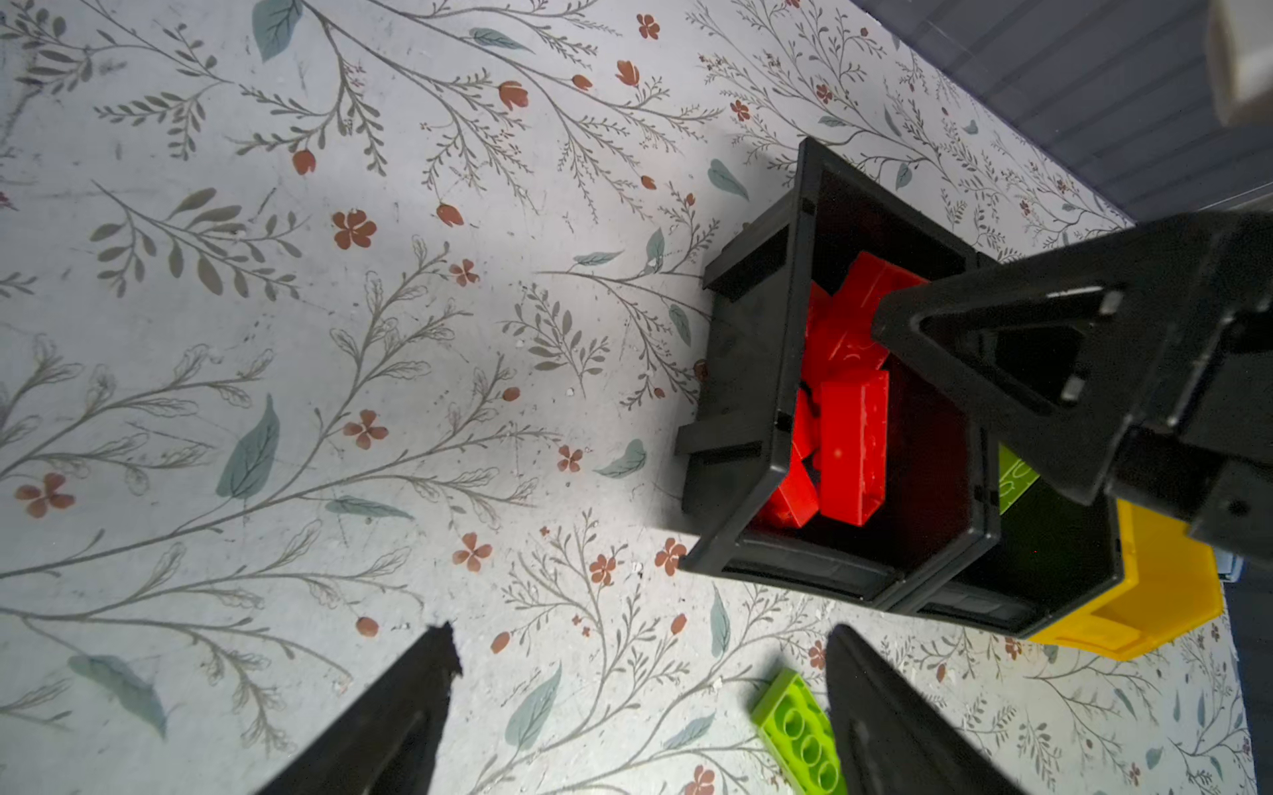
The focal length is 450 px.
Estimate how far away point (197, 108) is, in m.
0.172
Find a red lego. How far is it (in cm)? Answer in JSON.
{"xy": [855, 399], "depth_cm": 20.7}
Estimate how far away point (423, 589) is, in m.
0.174
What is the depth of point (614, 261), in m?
0.235
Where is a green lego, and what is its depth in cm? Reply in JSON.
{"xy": [793, 727], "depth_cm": 22.1}
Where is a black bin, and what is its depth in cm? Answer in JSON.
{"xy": [935, 525], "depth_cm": 20.9}
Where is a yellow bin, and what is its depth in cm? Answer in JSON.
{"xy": [1155, 556], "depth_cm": 29.8}
